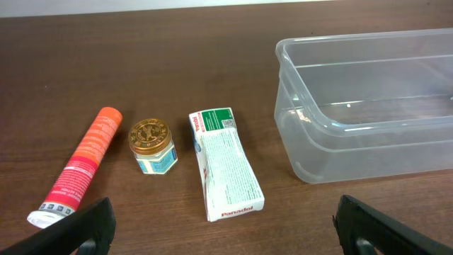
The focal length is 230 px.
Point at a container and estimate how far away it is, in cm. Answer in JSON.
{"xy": [364, 115], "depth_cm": 31.0}
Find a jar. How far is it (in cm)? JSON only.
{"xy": [151, 144], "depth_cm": 21.5}
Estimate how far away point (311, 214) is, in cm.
22.2
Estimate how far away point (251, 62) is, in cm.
39.5
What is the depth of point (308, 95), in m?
0.186
